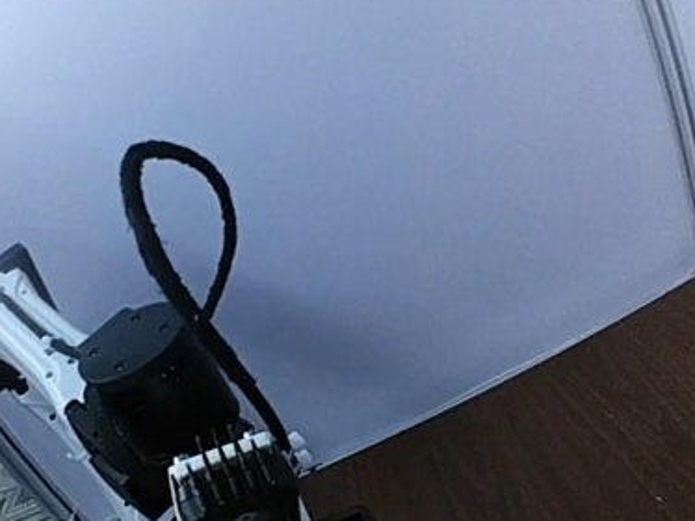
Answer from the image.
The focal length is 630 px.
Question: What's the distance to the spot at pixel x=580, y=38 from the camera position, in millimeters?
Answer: About 704 millimeters

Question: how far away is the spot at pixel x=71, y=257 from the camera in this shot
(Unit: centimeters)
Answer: About 68.3 centimeters

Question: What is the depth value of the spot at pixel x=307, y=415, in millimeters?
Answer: About 806 millimeters

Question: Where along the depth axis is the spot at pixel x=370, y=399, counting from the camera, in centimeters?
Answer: About 81.2 centimeters

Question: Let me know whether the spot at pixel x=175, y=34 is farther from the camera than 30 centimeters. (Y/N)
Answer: Y

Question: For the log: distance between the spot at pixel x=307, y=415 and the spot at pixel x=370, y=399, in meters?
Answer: About 0.086 meters

